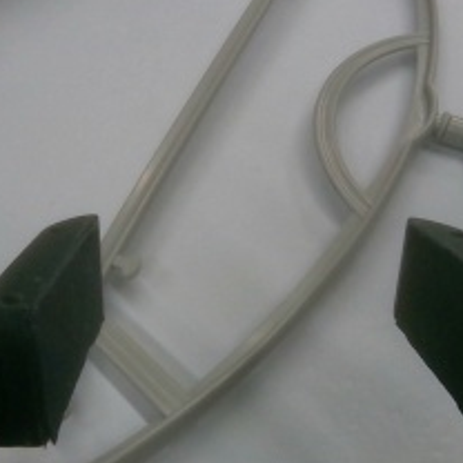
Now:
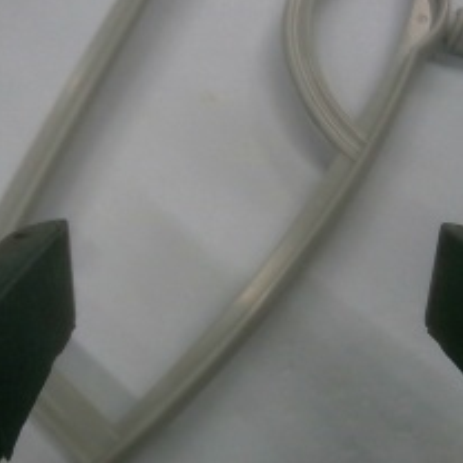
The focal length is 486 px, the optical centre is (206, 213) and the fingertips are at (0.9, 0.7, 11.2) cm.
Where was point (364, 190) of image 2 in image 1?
[371, 241]
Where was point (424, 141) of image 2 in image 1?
[416, 208]
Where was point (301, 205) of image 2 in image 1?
[323, 249]
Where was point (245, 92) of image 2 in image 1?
[283, 167]
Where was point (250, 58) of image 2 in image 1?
[287, 141]
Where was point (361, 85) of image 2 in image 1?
[371, 164]
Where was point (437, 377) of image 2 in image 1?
[421, 397]
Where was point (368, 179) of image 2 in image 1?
[374, 231]
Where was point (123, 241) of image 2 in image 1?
[191, 269]
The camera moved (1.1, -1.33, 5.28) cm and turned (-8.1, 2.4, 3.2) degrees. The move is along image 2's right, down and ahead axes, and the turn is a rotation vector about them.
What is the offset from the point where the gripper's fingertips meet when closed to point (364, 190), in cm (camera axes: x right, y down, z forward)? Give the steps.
Same point in image 1: (371, 241)
Lens distortion: small
With the camera's turn undone = (371, 241) rotated by (8.1, -2.4, -3.2) degrees = (348, 164)
Shift in y = 164 - 190 = -26 px
Pixels from centre = 164 - 213 = -49 px
Depth = (focal length * move down - pixels from centre * move ahead) / shift = (486 * (-1.33) - (-49) * 5.28) / (-26) = (-646.38 - (-258.72)) / (-26) = -387.66 / (-26) = 14.9 cm
Right of the camera = (x - centre x) * depth / focal length = (364 - 206) * 14.9 / 486 = 4.8 cm
Down from the camera = (y - centre y) * depth / focal length = (190 - 213) * 14.9 / 486 = -0.7 cm
Offset = (right, down, depth) - fingertips = (4.8, -0.7, 14.9) - (0.9, 0.7, 11.2) = (3.9, -1.4, 3.7) cm
Would the fingertips close on that exact spot? no
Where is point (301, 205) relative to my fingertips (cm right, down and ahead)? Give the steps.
Same point in image 1: (323, 249)
Lens distortion: small
With the camera's turn undone = (323, 249) rotated by (8.1, -2.4, -3.2) degrees = (302, 174)
Shift in y = 174 - 205 = -31 px
Pixels from centre = 174 - 213 = -39 px
Depth = (focal length * move down - pixels from centre * move ahead) / shift = (486 * (-1.33) - (-39) * 5.28) / (-31) = (-646.38 - (-205.92)) / (-31) = -440.46 / (-31) = 14.2 cm
Right of the camera = (x - centre x) * depth / focal length = (301 - 206) * 14.2 / 486 = 2.8 cm
Down from the camera = (y - centre y) * depth / focal length = (205 - 213) * 14.2 / 486 = -0.2 cm
Offset = (right, down, depth) - fingertips = (2.8, -0.2, 14.2) - (0.9, 0.7, 11.2) = (1.9, -0.9, 3.0) cm
Would the fingertips close on that exact spot? no
